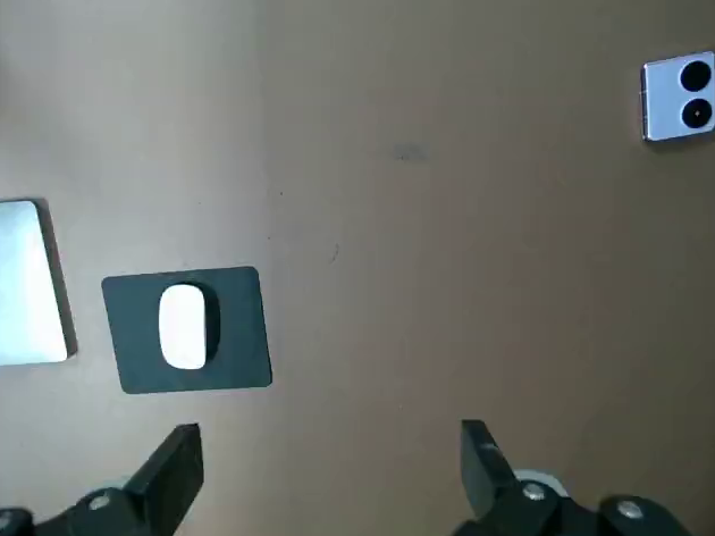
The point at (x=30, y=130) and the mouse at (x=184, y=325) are 12 in apart.
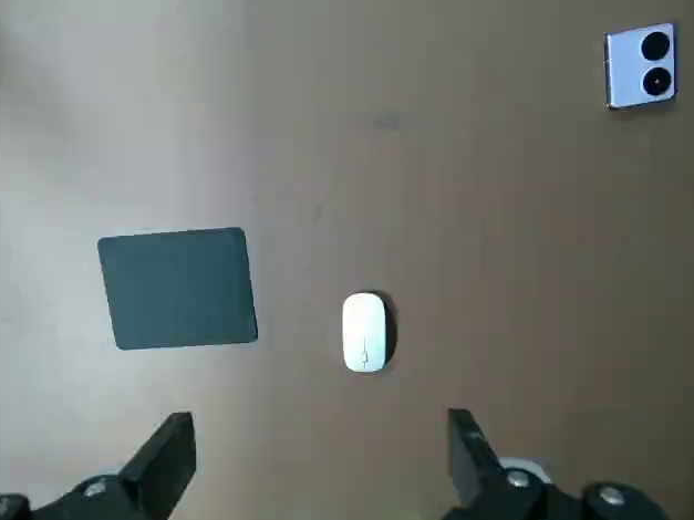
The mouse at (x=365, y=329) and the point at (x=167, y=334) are 11 in apart.
